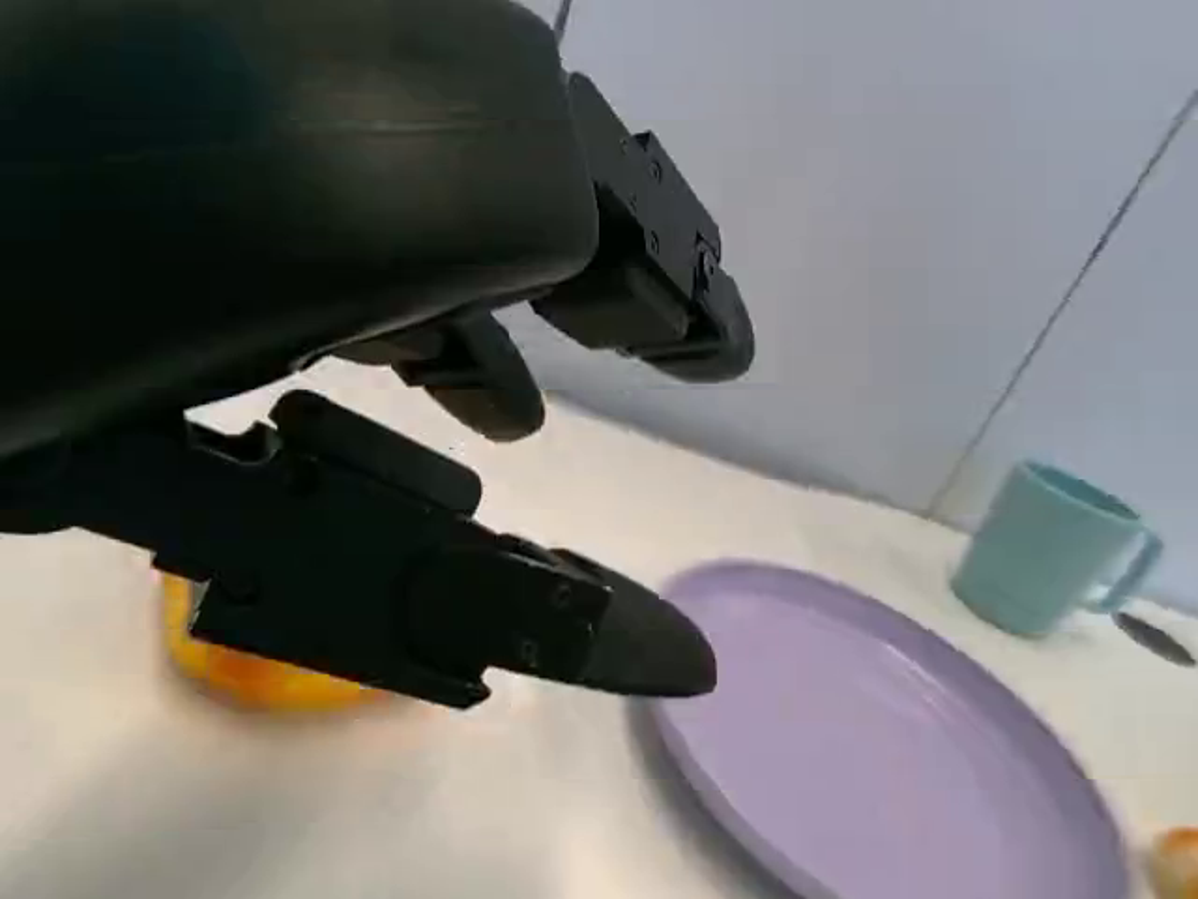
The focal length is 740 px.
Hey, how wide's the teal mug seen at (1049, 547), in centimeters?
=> 9.6 cm
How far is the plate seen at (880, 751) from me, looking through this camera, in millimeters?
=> 299 mm
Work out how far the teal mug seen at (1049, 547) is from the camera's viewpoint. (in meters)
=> 0.420 m
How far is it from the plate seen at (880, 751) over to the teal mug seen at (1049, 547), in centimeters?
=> 19.8 cm
